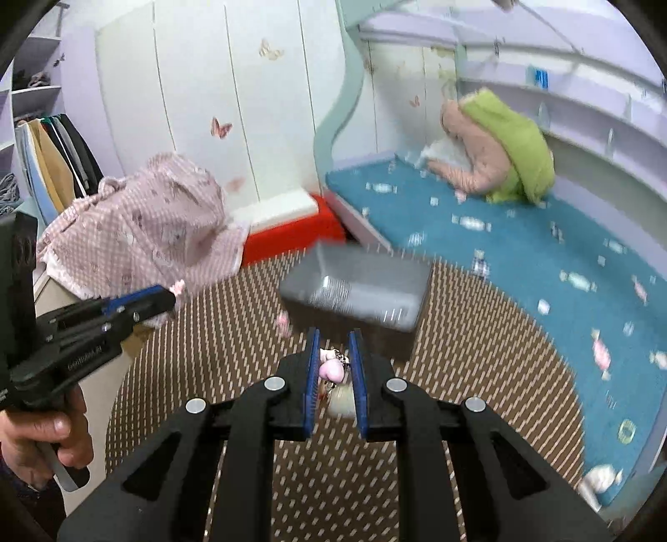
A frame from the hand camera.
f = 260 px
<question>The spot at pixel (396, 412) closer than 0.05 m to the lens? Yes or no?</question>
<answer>No.</answer>
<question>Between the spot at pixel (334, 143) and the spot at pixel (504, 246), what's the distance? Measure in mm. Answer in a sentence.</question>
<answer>The distance separating the spot at pixel (334, 143) and the spot at pixel (504, 246) is roughly 1097 mm.</answer>
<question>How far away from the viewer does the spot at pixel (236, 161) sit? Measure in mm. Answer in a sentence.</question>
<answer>The spot at pixel (236, 161) has a depth from the camera of 1273 mm.</answer>
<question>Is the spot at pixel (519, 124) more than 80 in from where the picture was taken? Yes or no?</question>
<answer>No.</answer>
